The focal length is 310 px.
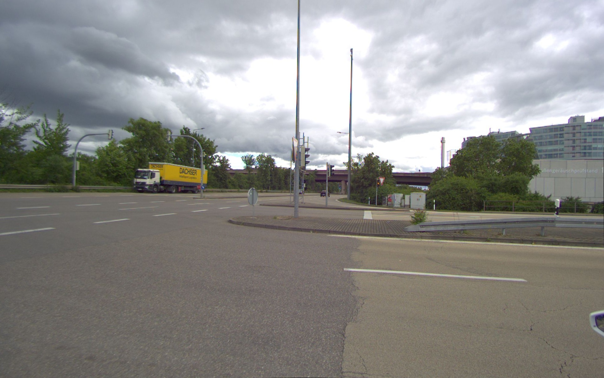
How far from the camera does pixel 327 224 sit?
35.8 ft

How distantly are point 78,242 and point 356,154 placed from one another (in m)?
47.9

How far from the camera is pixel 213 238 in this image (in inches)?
312

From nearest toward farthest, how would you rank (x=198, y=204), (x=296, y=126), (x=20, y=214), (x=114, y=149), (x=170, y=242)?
(x=170, y=242) → (x=20, y=214) → (x=296, y=126) → (x=198, y=204) → (x=114, y=149)

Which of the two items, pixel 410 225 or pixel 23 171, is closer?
pixel 410 225

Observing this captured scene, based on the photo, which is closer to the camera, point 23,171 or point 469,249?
point 469,249

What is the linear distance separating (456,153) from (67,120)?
202 feet

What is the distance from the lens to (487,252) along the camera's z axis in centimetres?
743

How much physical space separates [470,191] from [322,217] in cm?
2695

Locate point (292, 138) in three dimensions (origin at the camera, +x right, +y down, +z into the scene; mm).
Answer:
(-545, -2222, 13634)

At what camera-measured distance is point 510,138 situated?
59798 mm

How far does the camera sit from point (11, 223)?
910 cm

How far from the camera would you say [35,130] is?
1271 inches

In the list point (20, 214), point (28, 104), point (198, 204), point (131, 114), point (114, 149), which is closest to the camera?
point (20, 214)

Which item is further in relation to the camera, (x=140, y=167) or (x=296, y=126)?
(x=140, y=167)

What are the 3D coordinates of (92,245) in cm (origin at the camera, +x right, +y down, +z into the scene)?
(-462, 113, 676)

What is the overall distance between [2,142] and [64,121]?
6.95 meters

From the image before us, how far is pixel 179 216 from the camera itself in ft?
40.8

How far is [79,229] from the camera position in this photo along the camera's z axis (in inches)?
339

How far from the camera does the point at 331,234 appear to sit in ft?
30.0

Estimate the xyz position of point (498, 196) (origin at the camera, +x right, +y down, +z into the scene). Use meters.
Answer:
(19.46, 0.53, 31.04)

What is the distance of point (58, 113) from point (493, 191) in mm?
48437

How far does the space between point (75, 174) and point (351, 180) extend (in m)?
39.9
